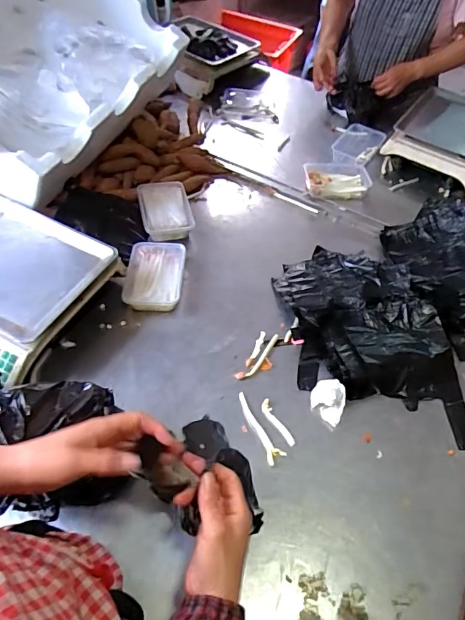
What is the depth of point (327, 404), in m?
0.767
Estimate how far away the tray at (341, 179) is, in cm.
116.3
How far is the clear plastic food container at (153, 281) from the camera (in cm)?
91.7
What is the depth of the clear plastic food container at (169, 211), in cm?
103.5
